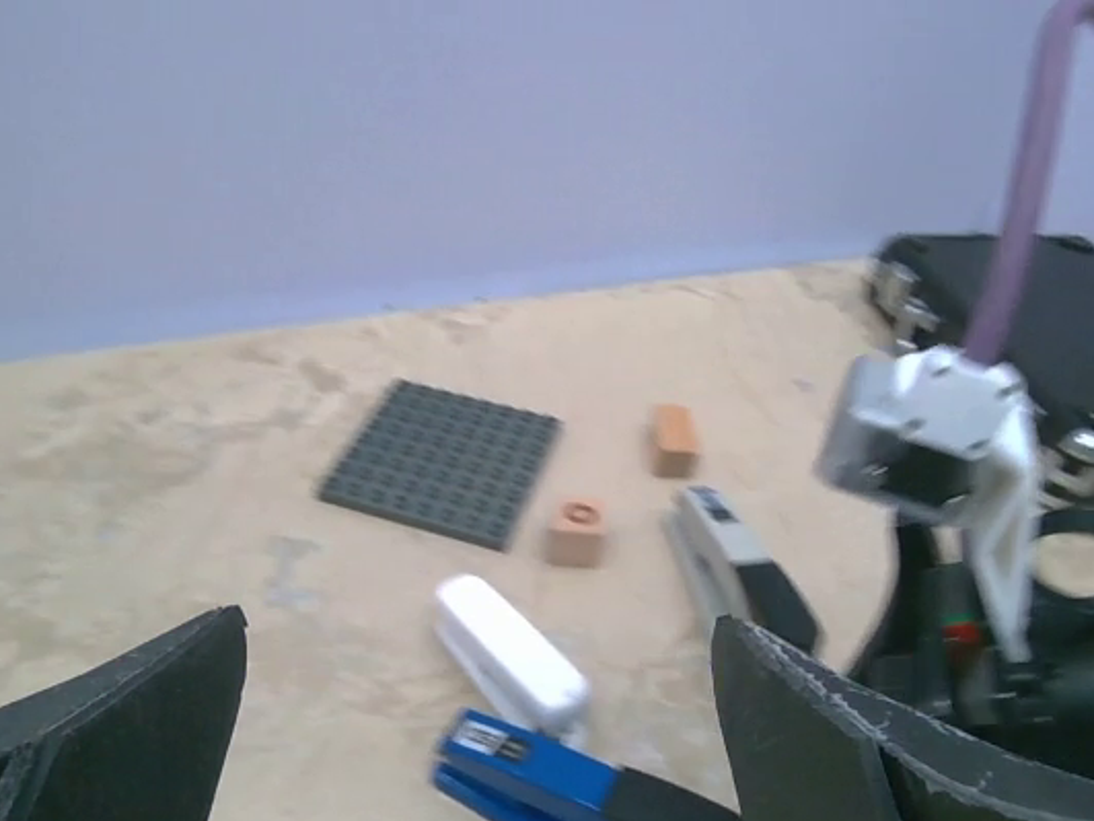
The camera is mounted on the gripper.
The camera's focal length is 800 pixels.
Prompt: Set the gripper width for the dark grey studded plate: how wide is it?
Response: Probably around 125 millimetres.

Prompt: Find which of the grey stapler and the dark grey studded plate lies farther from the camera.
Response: The dark grey studded plate is deeper.

